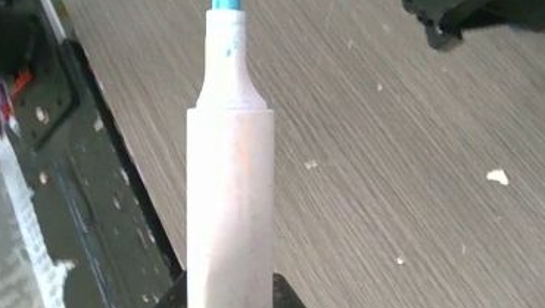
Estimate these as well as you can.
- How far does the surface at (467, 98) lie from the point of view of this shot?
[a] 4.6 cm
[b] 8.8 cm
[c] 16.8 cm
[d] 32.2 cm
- [d] 32.2 cm
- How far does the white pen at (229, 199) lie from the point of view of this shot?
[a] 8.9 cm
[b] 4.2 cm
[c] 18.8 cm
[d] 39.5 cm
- [a] 8.9 cm
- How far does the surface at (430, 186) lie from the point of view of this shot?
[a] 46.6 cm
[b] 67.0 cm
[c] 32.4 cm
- [c] 32.4 cm
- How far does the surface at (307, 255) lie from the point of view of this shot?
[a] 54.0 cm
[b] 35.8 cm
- [b] 35.8 cm
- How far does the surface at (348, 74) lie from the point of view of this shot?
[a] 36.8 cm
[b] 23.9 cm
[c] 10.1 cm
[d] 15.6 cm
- [a] 36.8 cm
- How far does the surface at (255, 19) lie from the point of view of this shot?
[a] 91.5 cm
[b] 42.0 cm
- [b] 42.0 cm
